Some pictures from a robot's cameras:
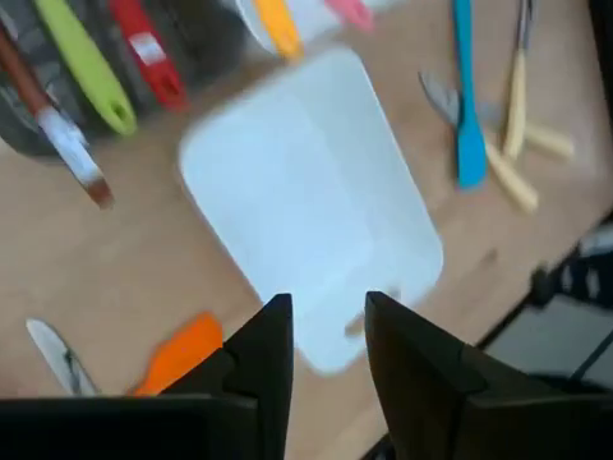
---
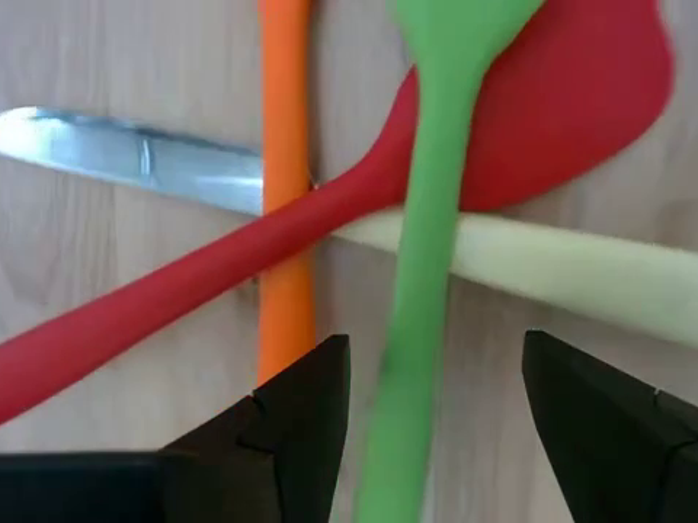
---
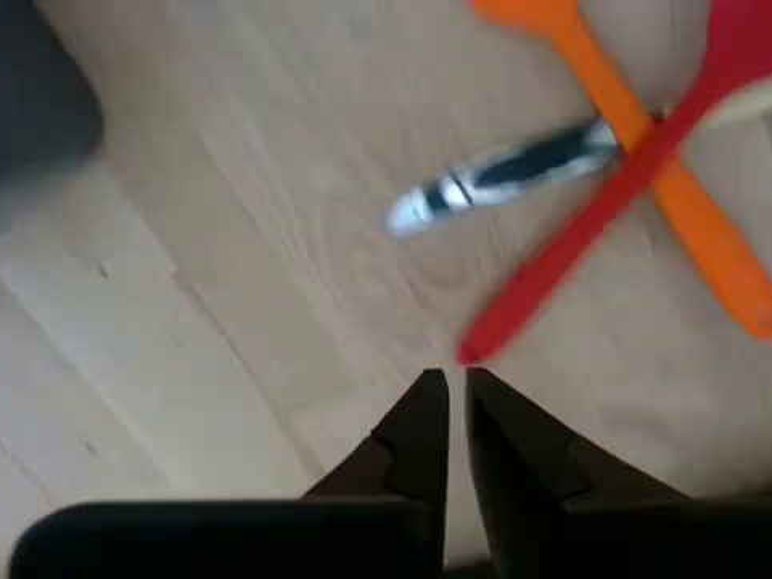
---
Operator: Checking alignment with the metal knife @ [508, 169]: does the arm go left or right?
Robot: For the metal knife @ [508, 169], it's right.
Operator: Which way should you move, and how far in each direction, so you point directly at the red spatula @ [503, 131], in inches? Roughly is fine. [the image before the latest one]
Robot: Move 1 inch right and 2 inches up.
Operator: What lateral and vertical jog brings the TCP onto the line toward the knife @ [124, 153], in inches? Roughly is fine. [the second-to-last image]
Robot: 3 inches left and 2 inches up, roughly.
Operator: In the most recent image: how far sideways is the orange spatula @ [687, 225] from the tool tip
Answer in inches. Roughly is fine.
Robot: Probably 4 inches right.
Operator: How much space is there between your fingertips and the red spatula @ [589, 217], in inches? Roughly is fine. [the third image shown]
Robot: 5 inches.
